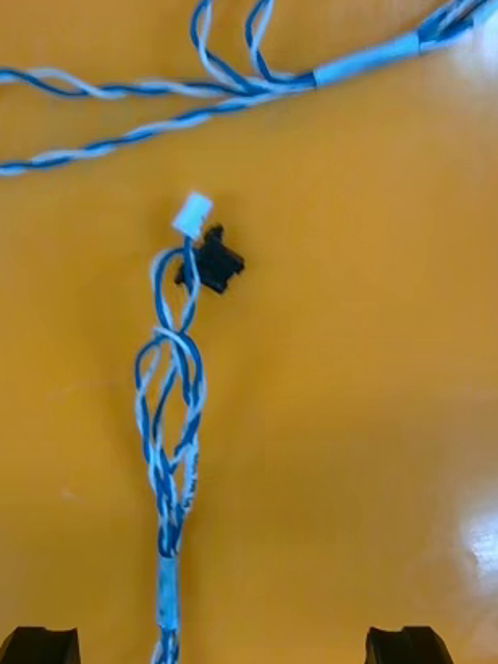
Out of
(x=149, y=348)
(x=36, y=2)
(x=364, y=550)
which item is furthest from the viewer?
(x=364, y=550)

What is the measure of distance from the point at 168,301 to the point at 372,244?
0.145 ft

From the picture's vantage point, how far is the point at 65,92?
0.392ft

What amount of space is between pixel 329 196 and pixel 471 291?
38 mm

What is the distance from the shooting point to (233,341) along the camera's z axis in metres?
0.14

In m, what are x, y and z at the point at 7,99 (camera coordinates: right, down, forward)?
(-0.046, -0.044, 0.119)

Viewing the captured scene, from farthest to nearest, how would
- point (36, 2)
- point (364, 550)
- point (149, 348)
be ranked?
point (364, 550) > point (149, 348) > point (36, 2)

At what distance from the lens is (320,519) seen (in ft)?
0.51

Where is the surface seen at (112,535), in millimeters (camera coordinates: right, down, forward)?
(-33, 49, 151)

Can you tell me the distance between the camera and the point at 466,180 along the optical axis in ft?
0.43

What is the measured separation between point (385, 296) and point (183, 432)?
0.176 feet

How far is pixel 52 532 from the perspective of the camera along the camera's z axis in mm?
149

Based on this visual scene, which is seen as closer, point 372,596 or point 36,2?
point 36,2

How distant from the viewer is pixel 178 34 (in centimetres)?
11.8

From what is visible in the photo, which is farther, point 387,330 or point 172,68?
point 387,330

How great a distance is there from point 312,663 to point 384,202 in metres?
0.12

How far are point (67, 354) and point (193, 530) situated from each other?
0.05 m

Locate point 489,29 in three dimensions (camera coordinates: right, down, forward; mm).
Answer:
(46, -58, 123)

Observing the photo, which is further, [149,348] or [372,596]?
[372,596]

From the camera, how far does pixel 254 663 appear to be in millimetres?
167

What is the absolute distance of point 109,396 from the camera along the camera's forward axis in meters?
0.14

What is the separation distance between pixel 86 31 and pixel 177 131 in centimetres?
2.4

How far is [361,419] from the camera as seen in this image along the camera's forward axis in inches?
5.80
